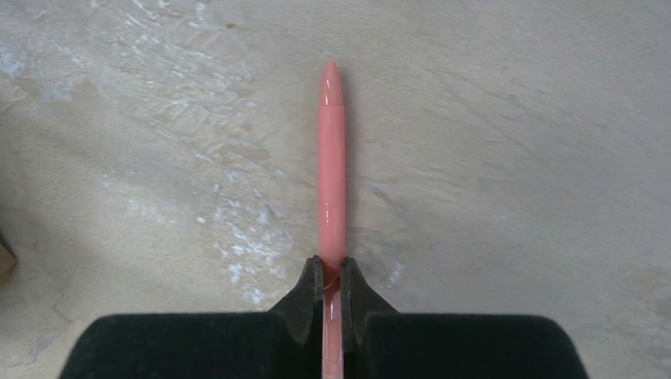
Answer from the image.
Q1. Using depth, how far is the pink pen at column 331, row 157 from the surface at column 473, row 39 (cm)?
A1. approximately 7.4 centimeters

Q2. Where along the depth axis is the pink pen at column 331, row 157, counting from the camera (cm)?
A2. approximately 14.3 centimeters

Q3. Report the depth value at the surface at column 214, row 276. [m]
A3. approximately 0.162 meters

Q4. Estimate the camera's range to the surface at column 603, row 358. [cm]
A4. approximately 16.9 centimeters

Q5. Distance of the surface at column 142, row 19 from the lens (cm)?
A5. approximately 14.0 centimeters

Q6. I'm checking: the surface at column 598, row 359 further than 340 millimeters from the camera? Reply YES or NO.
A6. NO

